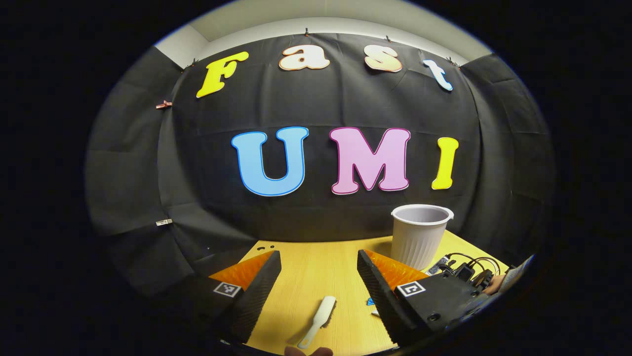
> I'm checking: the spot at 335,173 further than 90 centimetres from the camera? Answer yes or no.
No
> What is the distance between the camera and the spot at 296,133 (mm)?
About 586 millimetres
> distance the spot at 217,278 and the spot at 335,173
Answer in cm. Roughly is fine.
About 58 centimetres
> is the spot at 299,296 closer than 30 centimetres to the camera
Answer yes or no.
No
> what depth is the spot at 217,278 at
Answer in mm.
About 76 millimetres
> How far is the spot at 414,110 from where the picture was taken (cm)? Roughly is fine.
About 54 centimetres
